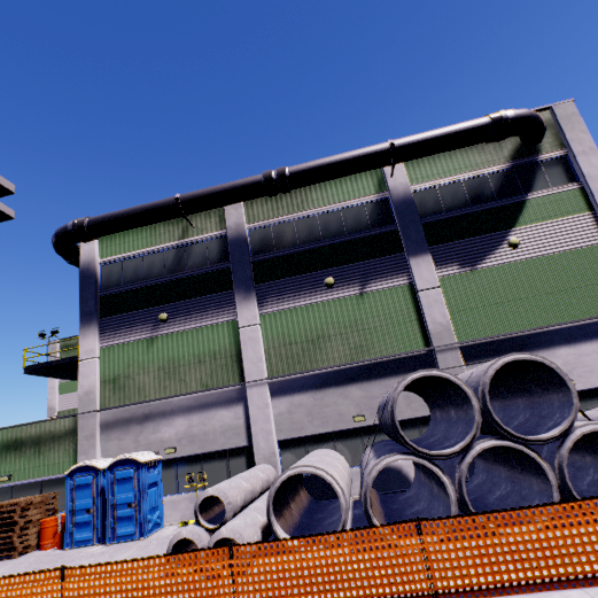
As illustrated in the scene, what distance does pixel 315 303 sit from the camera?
16.6 meters

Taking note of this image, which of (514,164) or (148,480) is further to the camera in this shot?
(514,164)

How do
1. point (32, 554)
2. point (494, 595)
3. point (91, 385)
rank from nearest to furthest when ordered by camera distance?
point (494, 595)
point (32, 554)
point (91, 385)

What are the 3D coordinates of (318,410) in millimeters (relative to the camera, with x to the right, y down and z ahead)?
(790, 4665, 15102)

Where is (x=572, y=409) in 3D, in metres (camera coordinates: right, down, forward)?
(6.04, 2.46, 8.14)

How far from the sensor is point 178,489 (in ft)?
49.3

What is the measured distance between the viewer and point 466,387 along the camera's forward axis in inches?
342

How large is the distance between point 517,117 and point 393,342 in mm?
10808

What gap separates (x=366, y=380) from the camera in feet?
49.9

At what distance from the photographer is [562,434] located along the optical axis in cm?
809

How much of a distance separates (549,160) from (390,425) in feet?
50.7

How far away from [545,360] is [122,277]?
18.1 meters

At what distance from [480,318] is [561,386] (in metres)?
7.02

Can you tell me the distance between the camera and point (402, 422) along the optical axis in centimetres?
1459

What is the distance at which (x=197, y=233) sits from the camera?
18677 millimetres

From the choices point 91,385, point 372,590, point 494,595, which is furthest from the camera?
point 91,385

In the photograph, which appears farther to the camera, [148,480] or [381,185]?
[381,185]

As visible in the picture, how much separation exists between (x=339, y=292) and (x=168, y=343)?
327 inches

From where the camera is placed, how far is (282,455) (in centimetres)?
1487

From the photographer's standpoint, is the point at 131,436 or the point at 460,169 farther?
the point at 460,169

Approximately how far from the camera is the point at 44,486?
15.9 metres

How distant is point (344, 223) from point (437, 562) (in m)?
14.5

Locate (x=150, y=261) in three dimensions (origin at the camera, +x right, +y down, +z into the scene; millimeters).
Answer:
(-7594, -1892, 18738)
